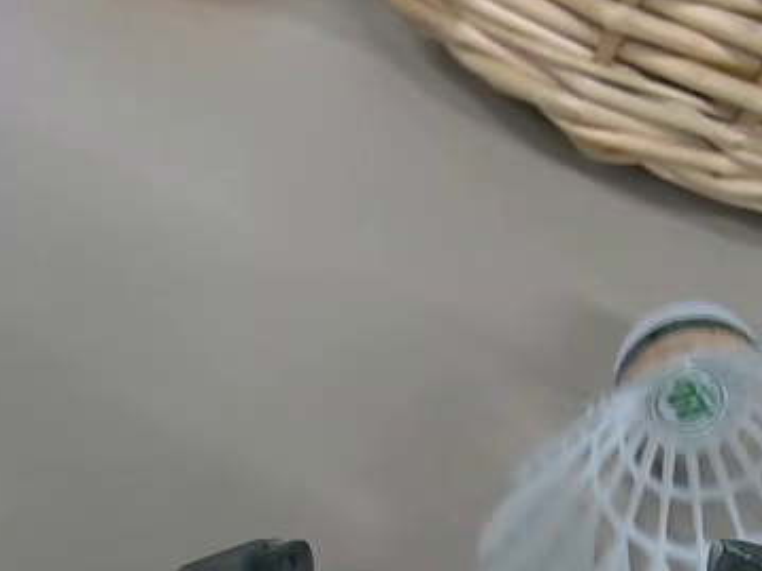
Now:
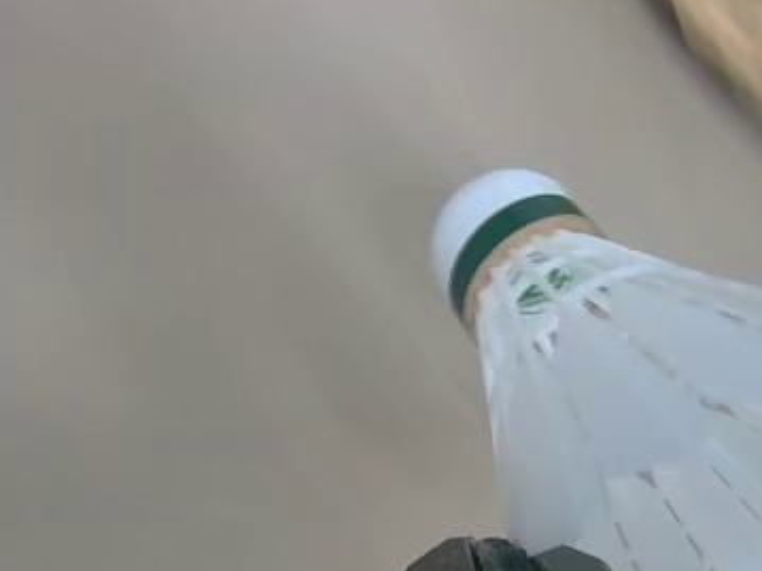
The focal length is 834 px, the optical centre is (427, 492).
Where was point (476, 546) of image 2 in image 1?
on the gripper
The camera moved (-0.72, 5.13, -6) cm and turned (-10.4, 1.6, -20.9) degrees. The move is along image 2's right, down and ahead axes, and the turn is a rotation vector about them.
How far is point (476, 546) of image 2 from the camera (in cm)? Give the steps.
In image 1: it moves with the camera, so can't triangulate
Estimated depth ≈ 8.4 cm
